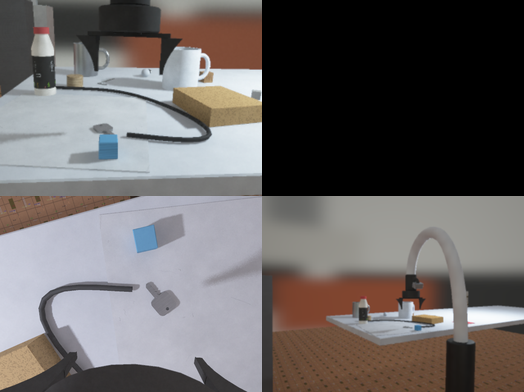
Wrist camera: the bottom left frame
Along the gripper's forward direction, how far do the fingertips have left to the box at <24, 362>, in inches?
About 2 in, forward only.

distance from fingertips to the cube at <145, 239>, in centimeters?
My estimate: 11 cm.

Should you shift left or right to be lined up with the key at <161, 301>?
The answer is right.

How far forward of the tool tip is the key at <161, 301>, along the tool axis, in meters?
0.08 m in the pointing direction.

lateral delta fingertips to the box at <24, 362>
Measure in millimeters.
Estimate: 135 mm to the left.

